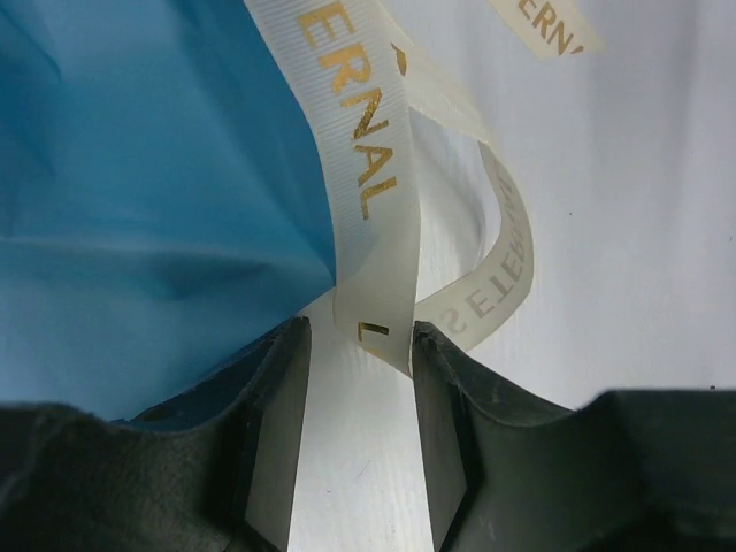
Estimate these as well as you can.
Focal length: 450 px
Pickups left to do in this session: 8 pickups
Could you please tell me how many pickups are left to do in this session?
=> 8 pickups
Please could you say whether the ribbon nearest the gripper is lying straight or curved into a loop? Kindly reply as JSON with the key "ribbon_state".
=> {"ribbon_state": "curved into a loop"}
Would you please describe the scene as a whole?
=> Two dark gripper fingers reach in from the bottom of the view, on either side of a cream ribbon with gold capital letters that curls round on a pale surface. A smooth blue sheet-like material fills much of the left side, and the end of a similar lettered ribbon shows at the top right.
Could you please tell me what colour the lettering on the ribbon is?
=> The lettering on the ribbon is gold.
Is the spot at pixel (634, 360) at less than 310 mm from the camera? Return a boolean.
=> True
What's the spatial distance between the cream ribbon @ (370, 138) and the spot at pixel (140, 399)? Answer in a sentence.
=> The real-world distance between the cream ribbon @ (370, 138) and the spot at pixel (140, 399) is approximately 103 mm.
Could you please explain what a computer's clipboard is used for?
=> A clipboard temporarily holds copied or cut content so that it can be pasted somewhere else.
